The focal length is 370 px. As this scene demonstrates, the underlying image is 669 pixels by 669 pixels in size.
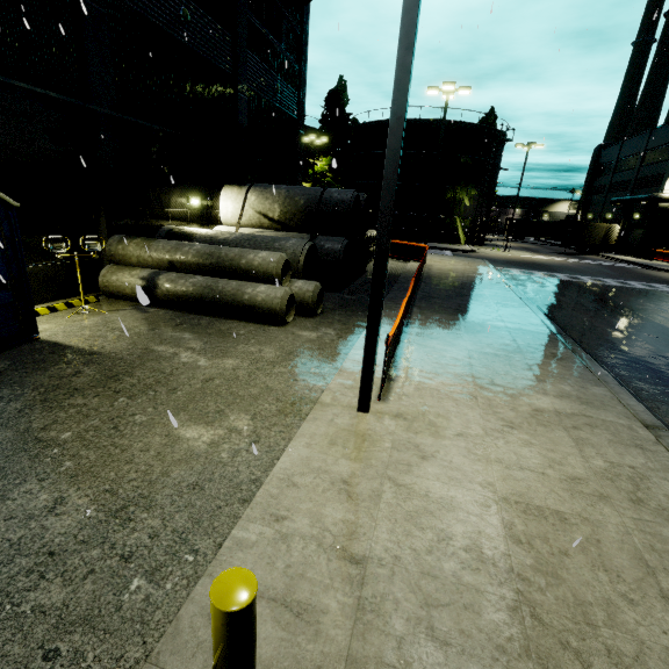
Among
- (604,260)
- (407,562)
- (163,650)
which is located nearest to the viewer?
(163,650)

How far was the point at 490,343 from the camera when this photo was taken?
931 cm

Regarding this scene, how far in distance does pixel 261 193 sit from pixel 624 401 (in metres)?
13.5

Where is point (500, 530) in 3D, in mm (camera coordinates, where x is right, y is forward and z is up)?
(1637, 3686, -1943)

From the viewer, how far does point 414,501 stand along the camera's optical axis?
3.96m

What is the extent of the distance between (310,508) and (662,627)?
297cm

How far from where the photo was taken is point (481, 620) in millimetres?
2830

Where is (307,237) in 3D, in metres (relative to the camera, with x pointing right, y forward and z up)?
(-1.07, 14.36, 3.73)

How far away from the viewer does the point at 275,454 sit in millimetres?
4732

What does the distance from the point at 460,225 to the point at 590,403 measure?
38.2m

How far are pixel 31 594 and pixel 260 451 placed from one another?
2.44 metres

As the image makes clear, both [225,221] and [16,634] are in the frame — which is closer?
[16,634]

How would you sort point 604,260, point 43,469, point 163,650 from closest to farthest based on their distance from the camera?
1. point 163,650
2. point 43,469
3. point 604,260

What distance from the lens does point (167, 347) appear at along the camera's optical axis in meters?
7.76

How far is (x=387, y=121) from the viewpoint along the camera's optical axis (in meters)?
39.8

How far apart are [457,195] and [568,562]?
42414mm

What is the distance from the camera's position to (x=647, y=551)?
3596mm

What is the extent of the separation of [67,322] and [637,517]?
10927mm

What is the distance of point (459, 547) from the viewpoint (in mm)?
3448

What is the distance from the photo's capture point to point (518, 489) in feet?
14.0

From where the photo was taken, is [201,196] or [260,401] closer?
[260,401]

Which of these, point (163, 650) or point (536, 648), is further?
point (536, 648)

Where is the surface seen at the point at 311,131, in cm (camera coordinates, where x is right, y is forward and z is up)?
(-289, 4660, 2524)
